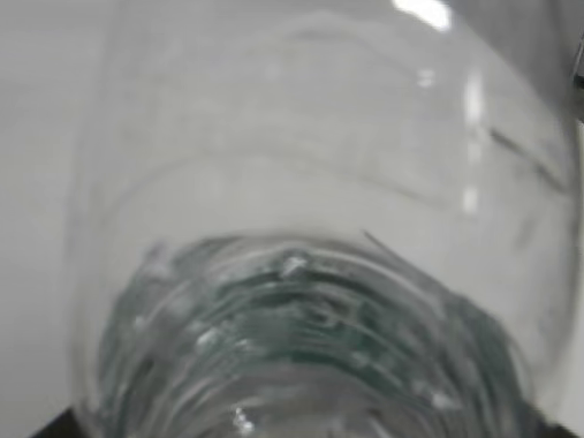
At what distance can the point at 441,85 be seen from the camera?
38.1cm

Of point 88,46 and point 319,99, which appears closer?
point 319,99

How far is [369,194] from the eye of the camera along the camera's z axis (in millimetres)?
274

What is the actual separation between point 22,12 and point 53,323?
1.149 ft

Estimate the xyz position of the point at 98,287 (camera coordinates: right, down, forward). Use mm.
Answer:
(-73, 26, 213)

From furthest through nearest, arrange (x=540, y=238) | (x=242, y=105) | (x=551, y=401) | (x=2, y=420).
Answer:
(x=242, y=105)
(x=540, y=238)
(x=551, y=401)
(x=2, y=420)

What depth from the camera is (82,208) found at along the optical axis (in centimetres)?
25.3

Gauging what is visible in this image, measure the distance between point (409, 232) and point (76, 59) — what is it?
267mm

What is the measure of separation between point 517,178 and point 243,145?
14.6 cm

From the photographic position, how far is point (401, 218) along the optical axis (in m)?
0.26

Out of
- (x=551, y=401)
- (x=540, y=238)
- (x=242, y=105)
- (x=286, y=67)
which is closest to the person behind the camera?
(x=551, y=401)

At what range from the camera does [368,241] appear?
0.805ft

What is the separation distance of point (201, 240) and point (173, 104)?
125 millimetres

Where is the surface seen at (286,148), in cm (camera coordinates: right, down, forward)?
(-0.3, -3.8, 30.2)

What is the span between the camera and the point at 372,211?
263mm

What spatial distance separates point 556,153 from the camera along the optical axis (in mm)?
331

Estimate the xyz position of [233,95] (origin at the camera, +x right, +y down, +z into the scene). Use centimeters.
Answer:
(-3.6, -7.6, 34.5)

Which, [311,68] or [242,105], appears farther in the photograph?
[311,68]

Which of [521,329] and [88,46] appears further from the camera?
[88,46]

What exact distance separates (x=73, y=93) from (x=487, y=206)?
250mm

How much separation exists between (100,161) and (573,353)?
224 millimetres

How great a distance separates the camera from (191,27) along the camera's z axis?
0.42 metres

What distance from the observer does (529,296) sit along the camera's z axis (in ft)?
0.76
